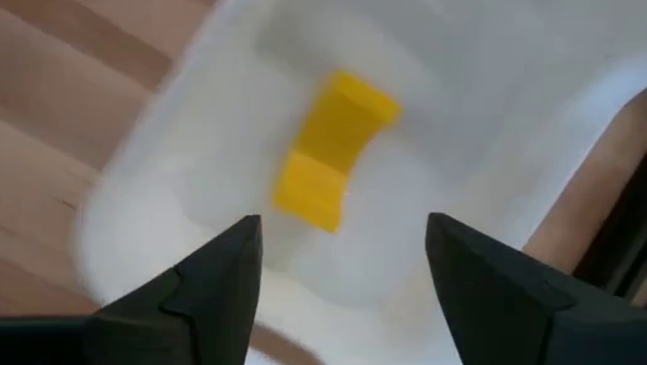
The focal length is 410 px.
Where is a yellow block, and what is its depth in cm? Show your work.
Location: (354, 111)
Endpoints: (299, 216), (369, 85)
Size in pixels = √((369 - 299)² + (216 - 85)²) = 149 px
True size ≈ 6.9 cm
Distance = focal length × true size / size in pixels = 410 × 6.9 / 149 = 19.0 cm
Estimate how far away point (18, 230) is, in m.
0.18
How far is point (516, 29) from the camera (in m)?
0.20
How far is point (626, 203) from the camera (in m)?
0.22
